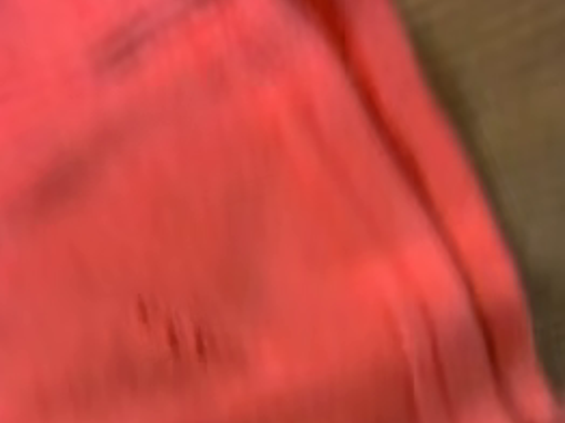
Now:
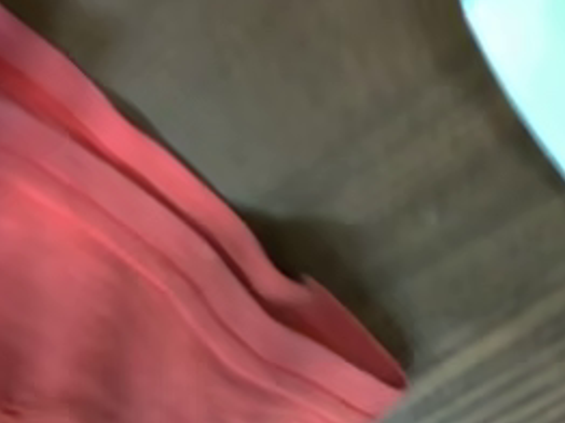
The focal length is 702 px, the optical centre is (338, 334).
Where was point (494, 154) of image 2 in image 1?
out of view
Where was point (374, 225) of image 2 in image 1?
out of view
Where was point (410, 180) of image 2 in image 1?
out of view
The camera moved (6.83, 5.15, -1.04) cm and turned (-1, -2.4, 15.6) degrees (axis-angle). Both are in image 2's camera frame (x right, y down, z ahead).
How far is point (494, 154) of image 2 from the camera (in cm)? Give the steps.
In image 1: out of view, so can't triangulate
Depth by eye ≈ 13.5 cm
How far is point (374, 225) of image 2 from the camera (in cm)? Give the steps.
In image 1: out of view, so can't triangulate
Depth by eye ≈ 14.4 cm
